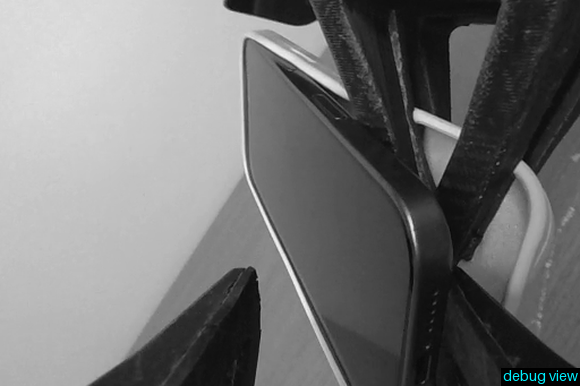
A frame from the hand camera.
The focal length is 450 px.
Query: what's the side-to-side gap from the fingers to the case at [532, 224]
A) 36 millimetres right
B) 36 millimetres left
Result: A
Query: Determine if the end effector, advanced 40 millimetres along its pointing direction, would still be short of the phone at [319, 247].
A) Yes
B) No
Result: B
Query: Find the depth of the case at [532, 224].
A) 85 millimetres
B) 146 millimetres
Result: A
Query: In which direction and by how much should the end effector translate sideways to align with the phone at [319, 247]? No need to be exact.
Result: 7 millimetres left
